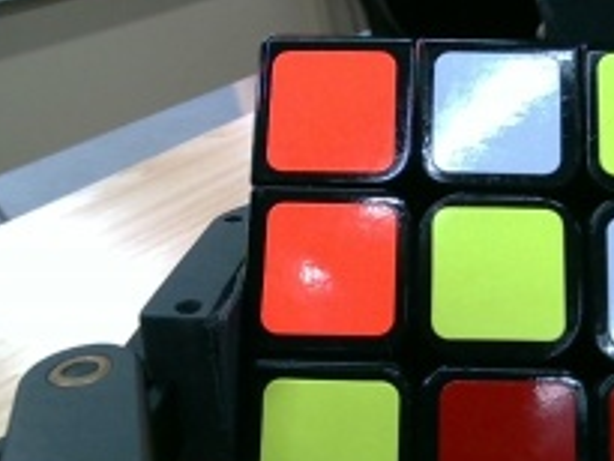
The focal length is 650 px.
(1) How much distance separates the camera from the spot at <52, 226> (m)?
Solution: I'd say 0.475 m.
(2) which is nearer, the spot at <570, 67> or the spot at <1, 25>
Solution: the spot at <570, 67>
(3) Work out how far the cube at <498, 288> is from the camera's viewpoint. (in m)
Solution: Its depth is about 0.076 m.
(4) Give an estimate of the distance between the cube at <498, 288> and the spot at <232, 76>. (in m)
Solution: That's roughly 1.824 m.
